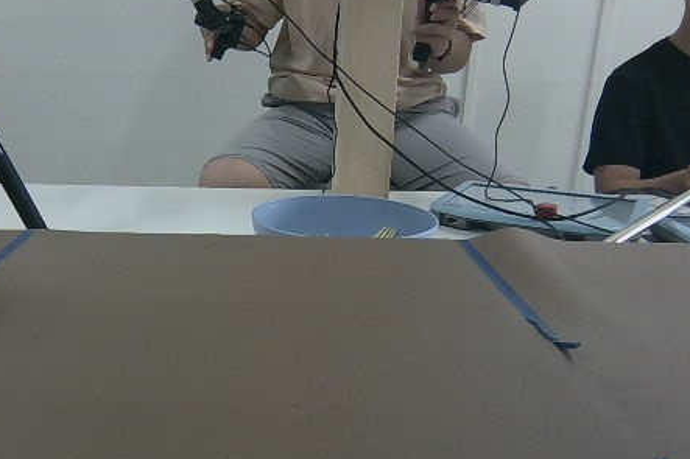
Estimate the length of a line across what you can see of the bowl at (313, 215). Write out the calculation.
Real span ≈ 19.5 cm
Opposite edges: (253, 216), (432, 216)
Span in pixels = 432 − 253 = 179 px
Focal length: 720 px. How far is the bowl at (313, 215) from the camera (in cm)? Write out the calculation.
Depth = focal length × real span ÷ span in pixels = 720 × 19.5 ÷ 179 = 78.4 cm
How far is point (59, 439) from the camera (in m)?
0.34
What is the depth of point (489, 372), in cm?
41.3
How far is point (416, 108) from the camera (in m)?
1.60
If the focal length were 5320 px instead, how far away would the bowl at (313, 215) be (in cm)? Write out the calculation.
Depth = focal length × real span ÷ span in pixels = 5320 × 19.5 ÷ 179 = 579.6 cm
